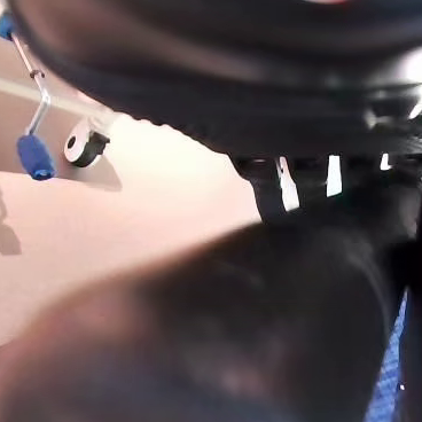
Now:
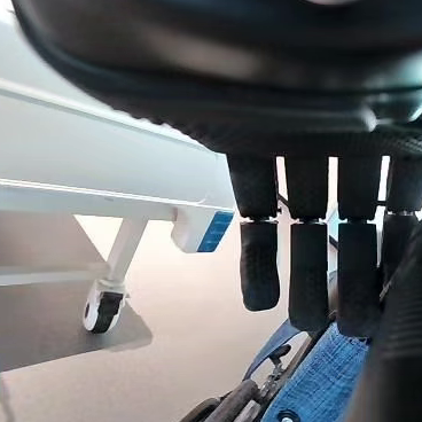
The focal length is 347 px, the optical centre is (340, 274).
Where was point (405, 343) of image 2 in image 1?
on the gripper
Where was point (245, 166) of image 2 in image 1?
on the gripper
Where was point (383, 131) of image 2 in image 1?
on the gripper
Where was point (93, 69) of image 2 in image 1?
on the gripper
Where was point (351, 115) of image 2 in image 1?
on the gripper
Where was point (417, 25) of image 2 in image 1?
on the gripper
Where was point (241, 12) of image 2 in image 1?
on the gripper
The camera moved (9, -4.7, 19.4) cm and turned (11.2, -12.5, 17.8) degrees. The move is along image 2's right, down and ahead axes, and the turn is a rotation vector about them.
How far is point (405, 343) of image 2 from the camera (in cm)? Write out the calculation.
Match in image 1: it moves with the camera, so can't triangulate
Depth by eye ≈ 5.6 cm
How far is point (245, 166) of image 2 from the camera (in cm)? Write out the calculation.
Match in image 1: it moves with the camera, so can't triangulate
Depth by eye ≈ 11.9 cm
